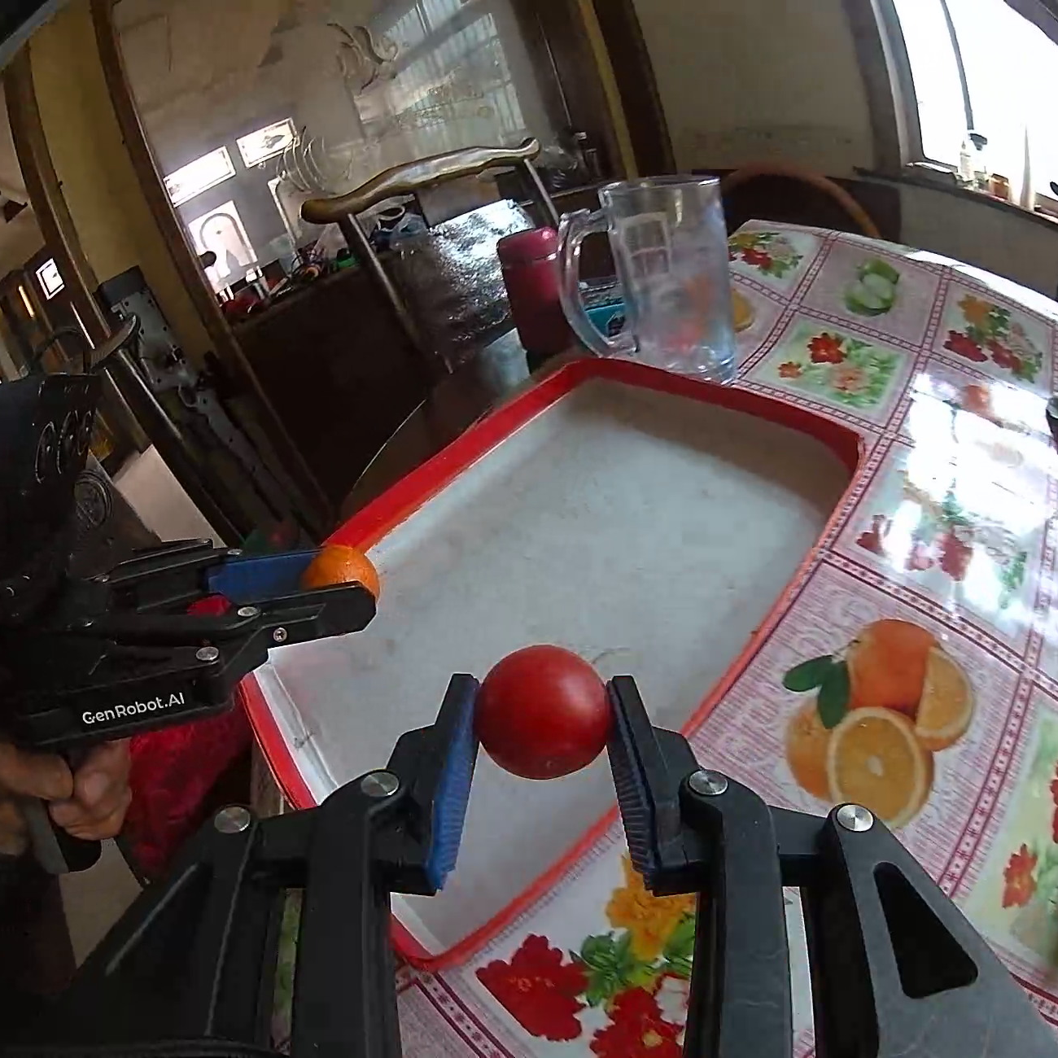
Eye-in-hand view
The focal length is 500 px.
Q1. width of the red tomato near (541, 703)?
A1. 2.9 centimetres

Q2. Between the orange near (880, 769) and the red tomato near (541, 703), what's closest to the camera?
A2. The red tomato

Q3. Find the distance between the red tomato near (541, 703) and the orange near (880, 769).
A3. 13.8 centimetres

